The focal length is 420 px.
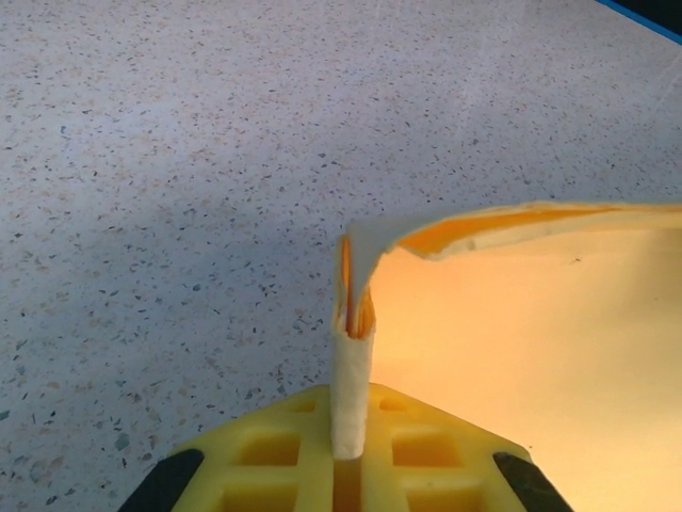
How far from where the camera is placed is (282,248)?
196 millimetres

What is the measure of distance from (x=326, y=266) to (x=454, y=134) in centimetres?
14.8

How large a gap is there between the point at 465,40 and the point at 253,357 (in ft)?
1.17

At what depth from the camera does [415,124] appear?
0.914ft

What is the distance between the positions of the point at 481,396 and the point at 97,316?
0.14m

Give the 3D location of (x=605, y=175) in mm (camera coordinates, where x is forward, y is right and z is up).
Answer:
(281, 181, 55)

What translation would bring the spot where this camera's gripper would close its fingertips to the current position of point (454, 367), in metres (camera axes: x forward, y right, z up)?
(0.010, 0.027, 0.006)

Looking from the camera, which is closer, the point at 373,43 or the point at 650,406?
the point at 650,406

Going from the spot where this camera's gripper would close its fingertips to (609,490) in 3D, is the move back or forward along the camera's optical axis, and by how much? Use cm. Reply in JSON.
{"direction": "forward", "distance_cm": 2.9}

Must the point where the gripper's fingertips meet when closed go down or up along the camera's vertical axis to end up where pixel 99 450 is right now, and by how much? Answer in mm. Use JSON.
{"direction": "down", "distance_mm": 29}

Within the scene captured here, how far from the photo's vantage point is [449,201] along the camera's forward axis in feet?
0.78

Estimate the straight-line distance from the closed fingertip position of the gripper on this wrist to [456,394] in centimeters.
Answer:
3.1

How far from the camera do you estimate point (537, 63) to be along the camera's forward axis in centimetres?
37.5

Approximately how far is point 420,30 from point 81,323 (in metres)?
0.36

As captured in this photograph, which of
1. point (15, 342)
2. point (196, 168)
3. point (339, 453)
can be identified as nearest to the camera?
point (339, 453)

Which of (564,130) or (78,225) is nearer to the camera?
(78,225)

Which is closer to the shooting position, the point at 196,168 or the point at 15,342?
the point at 15,342

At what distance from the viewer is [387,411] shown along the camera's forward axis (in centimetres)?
7.8

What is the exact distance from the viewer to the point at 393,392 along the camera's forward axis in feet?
0.28

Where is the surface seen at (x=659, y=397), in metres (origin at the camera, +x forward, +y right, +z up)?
(0.114, 0.088, -0.039)

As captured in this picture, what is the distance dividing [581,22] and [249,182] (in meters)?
0.46

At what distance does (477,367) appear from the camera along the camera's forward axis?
0.10m

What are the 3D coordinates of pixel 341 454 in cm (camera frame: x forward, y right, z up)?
(6.4, 0.0, -3.1)

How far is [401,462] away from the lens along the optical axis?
70mm

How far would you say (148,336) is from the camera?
6.23 inches

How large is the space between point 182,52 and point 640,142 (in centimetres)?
34.7

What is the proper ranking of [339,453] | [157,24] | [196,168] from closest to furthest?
[339,453]
[196,168]
[157,24]
